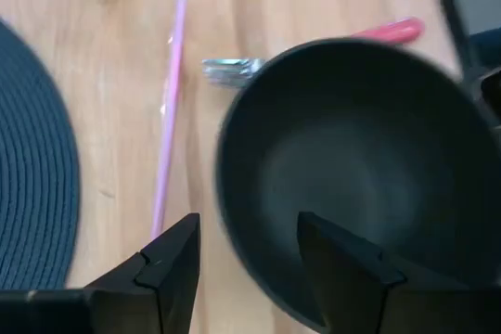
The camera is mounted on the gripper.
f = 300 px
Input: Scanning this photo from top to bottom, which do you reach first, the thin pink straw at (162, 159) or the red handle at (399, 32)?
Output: the red handle
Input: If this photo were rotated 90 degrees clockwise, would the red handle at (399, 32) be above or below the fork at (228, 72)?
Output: below
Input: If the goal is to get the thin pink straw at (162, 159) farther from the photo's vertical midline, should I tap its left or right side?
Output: right
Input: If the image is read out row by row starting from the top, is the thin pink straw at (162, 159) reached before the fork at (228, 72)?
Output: no
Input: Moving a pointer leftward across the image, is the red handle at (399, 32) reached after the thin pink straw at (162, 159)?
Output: no
